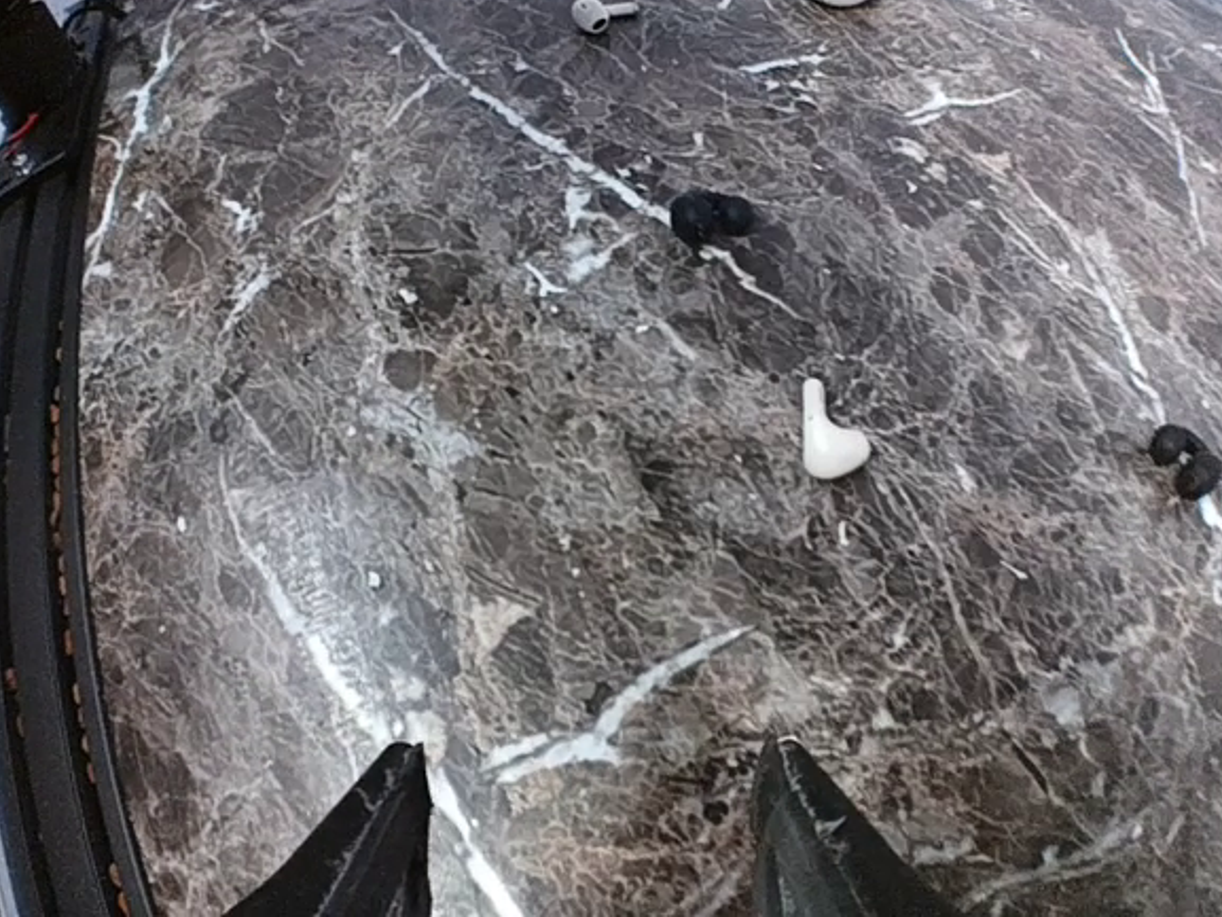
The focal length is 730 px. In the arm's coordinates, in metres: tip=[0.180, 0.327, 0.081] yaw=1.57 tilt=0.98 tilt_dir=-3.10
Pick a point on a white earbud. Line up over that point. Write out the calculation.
White earbud: at (833, 450)
Going straight down, the gripper lands at: (615, 786)
Gap right in the picture ~ 0.057 m
Gap up in the picture ~ 0.079 m
Picture right, in the arm's axes = (cos(yaw), sin(yaw)) = (cos(1.57), sin(1.57)) = (0.001, 1.000)
Picture up, in the arm's axes = (-sin(yaw), cos(yaw)) = (-1.000, 0.001)
Move = gap right * picture right + gap up * picture up = 0.057 * (0.001, 1.000) + 0.079 * (-1.000, 0.001) = (-0.079, 0.057) m
Target = tip + move = (0.180, 0.327) + (-0.079, 0.057) = (0.101, 0.384) m
Length of the move = sqrt((-0.079)**2 + 0.057**2) = 0.097 m
Lined up to begin with (within 0.02 m)? 0.097 >= 0.02, so no
